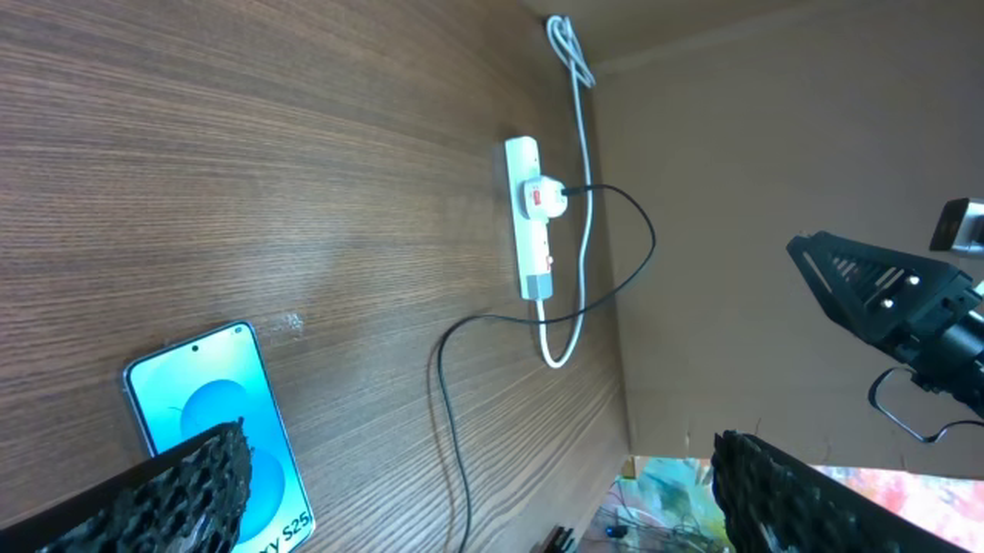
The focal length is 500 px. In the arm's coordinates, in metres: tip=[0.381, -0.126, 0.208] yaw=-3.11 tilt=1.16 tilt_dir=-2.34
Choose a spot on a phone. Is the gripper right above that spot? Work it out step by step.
Phone: pixel (196, 384)
Spot straight below the gripper: (38, 418)
Offset right in the image ≈ 0.060 m
Offset up in the image ≈ 0.016 m
Image right, in the arm's axes = (cos(yaw), sin(yaw)) = (cos(-3.11), sin(-3.11)) = (-1.000, -0.032)
Image up, in the arm's axes = (-sin(yaw), cos(yaw)) = (0.032, -1.000)
Move = offset right × image right + offset up × image up = 0.060 × (-1.000, -0.032) + 0.016 × (0.032, -1.000) = (-0.059, -0.018) m
New position = tip + move = (0.381, -0.126) + (-0.059, -0.018) = (0.322, -0.144) m
Distance to move = √((-0.059)² + (-0.018)²) = 0.062 m
Lined up (within 0.02 m)? 0.062 ≥ 0.02, so no
